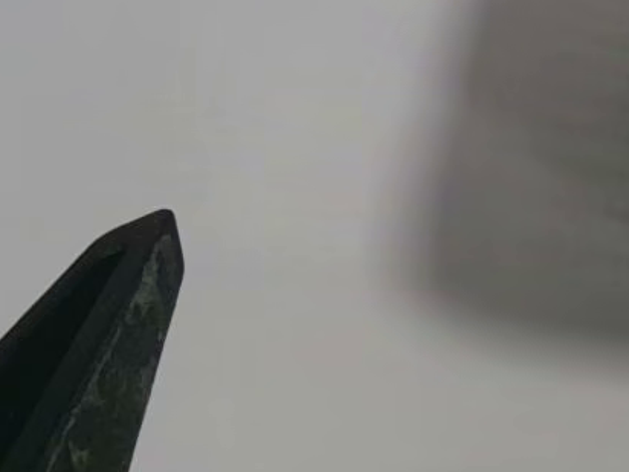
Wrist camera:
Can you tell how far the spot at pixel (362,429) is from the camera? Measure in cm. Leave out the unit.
25.2

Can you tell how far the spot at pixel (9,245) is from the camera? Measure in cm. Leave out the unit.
31.4

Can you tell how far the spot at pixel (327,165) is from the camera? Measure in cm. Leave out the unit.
33.0

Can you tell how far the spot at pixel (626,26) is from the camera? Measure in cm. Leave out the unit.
37.8

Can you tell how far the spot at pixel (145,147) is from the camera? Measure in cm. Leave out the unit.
34.4

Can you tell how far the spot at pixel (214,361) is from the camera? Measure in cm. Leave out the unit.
27.3

